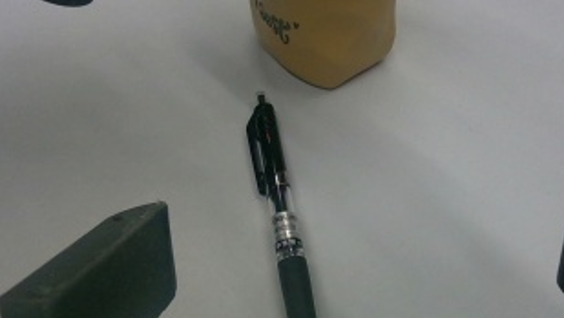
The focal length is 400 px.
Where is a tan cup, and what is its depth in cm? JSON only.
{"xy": [323, 11], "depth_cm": 17.9}
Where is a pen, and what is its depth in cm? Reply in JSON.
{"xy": [261, 125], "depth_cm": 19.6}
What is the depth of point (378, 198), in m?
0.182
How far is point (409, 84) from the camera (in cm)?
22.2
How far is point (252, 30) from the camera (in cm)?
24.9
